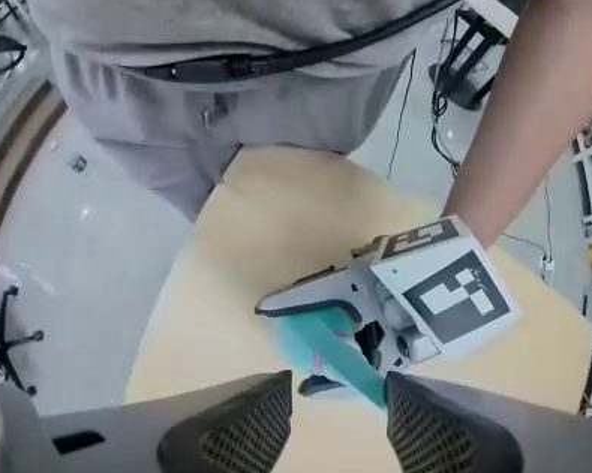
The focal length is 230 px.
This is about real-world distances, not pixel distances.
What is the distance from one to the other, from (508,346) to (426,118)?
1.688m

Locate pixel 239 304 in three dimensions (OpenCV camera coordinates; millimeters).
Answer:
(-81, 93, 306)

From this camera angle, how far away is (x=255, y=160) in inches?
13.94

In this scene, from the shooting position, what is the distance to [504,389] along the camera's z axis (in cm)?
24.1

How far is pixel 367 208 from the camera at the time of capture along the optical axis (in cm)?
33.7

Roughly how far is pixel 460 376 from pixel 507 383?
0.412ft

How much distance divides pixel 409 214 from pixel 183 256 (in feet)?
1.150

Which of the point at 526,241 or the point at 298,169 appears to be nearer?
the point at 298,169

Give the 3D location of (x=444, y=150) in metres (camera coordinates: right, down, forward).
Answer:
(1.001, -0.632, 1.333)

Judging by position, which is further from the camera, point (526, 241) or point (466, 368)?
point (526, 241)

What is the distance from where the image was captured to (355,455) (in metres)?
0.228

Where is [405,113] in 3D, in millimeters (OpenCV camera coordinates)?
(757, -927, 1442)

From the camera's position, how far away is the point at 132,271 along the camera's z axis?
1.254m

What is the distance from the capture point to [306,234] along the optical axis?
32.8cm

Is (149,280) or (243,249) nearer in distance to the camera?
(243,249)

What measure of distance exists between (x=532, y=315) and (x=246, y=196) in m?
0.568

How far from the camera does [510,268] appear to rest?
300mm

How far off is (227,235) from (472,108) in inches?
85.49

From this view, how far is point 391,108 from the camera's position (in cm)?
146.4

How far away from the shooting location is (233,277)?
314 mm

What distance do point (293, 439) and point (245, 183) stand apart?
0.374m
